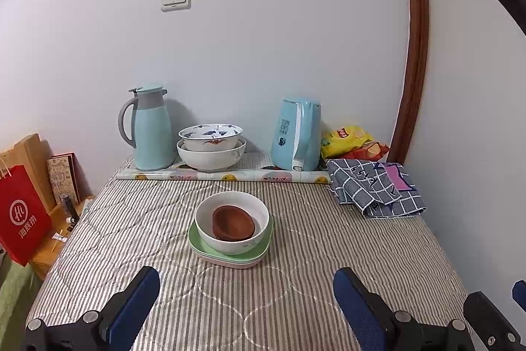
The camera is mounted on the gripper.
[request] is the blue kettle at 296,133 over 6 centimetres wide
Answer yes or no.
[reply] yes
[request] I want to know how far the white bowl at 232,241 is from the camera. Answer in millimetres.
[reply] 349 millimetres
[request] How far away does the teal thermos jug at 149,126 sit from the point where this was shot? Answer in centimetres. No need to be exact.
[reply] 55 centimetres
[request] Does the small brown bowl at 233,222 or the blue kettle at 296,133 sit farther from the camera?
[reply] the blue kettle
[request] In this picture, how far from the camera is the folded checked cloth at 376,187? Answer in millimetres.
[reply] 536 millimetres
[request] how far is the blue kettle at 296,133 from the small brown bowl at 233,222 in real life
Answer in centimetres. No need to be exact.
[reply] 32 centimetres
